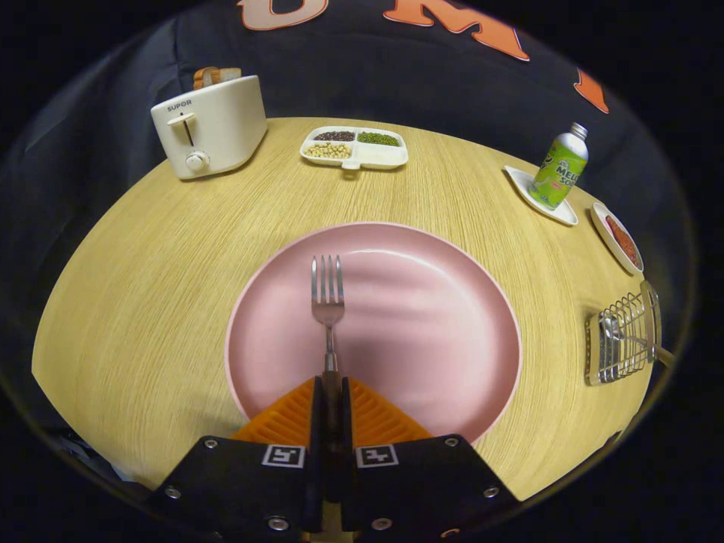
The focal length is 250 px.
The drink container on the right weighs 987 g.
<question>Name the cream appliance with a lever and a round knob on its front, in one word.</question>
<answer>Toaster</answer>
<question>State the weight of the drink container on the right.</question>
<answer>987 g</answer>
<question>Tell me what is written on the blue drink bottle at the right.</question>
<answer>The bottle is green, not blue.</answer>
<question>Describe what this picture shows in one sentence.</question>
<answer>A gripper holds a fork over a pink plate on a wooden table, with a toaster, a divided dish, a green drink bottle and a wire basket around it.</answer>
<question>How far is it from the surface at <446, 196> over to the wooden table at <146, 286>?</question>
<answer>38.1 centimeters</answer>
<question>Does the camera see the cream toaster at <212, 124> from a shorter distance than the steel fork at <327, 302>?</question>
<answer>nope</answer>
